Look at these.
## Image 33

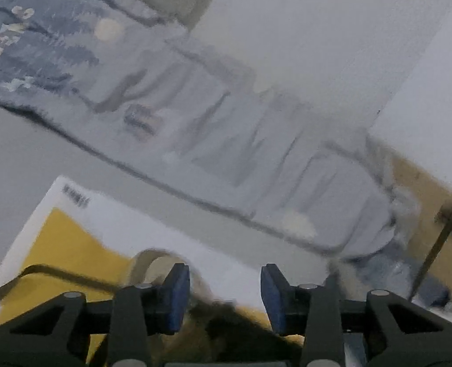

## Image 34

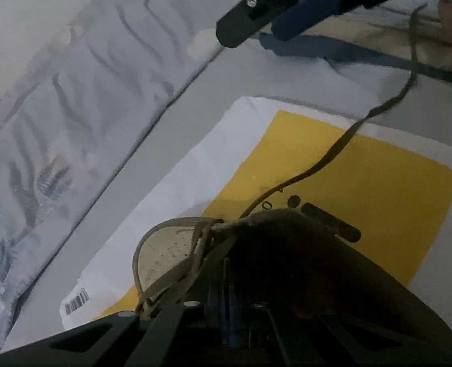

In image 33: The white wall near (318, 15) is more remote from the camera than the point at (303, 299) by 117 centimeters.
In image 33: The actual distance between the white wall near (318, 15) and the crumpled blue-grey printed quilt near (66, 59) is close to 109 centimeters.
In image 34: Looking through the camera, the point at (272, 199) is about 26 centimeters away.
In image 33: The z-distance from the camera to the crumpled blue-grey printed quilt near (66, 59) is 61 centimeters.
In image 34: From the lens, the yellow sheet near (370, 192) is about 21 centimeters away.
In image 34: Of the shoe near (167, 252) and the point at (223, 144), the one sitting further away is the point at (223, 144).
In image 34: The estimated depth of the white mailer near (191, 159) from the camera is 34 centimeters.
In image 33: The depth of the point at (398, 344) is 6 centimeters.
